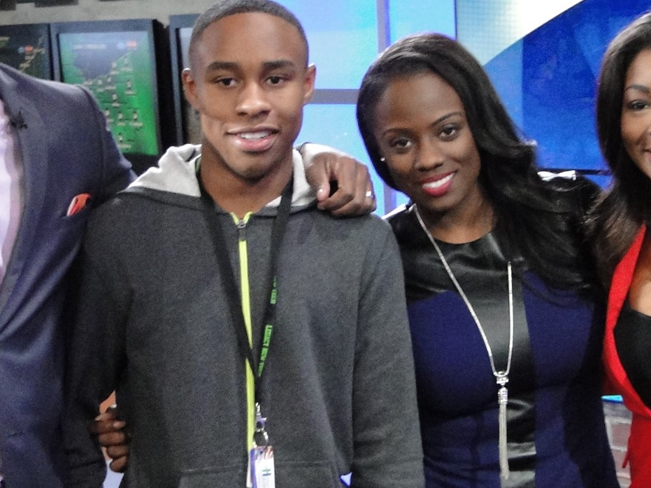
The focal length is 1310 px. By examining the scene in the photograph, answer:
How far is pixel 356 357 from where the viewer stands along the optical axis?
1.96 m

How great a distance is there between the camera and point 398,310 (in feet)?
6.47

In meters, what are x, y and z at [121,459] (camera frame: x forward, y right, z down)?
(2.02, -0.31, 0.33)

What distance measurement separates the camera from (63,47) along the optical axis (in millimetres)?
8623

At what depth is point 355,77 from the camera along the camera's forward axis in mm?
5464

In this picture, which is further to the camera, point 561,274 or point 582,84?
point 582,84

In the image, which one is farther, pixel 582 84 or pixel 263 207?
pixel 582 84

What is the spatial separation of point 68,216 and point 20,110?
19cm

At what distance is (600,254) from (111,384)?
83 cm

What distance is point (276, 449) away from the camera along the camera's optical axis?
6.16 feet

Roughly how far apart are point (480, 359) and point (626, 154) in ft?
1.43

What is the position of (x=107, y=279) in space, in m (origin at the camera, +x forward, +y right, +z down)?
(1.95, -0.32, 0.05)

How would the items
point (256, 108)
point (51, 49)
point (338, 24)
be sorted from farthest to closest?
point (51, 49) → point (338, 24) → point (256, 108)

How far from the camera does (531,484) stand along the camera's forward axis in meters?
2.06

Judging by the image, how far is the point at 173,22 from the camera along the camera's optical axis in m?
7.89

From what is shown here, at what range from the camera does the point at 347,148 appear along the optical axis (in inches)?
224

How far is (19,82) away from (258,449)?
2.42ft

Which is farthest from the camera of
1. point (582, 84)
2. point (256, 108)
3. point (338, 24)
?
point (338, 24)

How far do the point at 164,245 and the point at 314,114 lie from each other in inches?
154

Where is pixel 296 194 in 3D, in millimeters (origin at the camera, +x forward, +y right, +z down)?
(1976, -43, -75)

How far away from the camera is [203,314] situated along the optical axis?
1.90m

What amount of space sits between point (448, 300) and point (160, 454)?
1.75 feet

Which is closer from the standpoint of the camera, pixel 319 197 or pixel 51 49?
pixel 319 197
